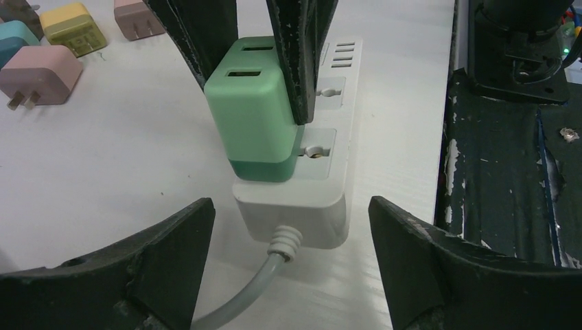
<question>Suppose a pointer is wrongly resting on the plug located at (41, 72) instead of the white power strip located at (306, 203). To fix it, should it slide right or left in the picture?</question>
<answer>right</answer>
<question>Would a robot be mistaken if it reported that the plug appears right of the white power strip in the camera image?</question>
<answer>yes</answer>
<question>Plotting raw top-origin pixel (x, y) centers on a standard y-up chart, which point sits nearer the chart's bottom, the plug or the white power strip?</question>
<answer>the plug</answer>
<question>Would a stick that only spans the distance from the camera to the white power strip be long enough to touch the plug from the camera?</question>
<answer>no</answer>
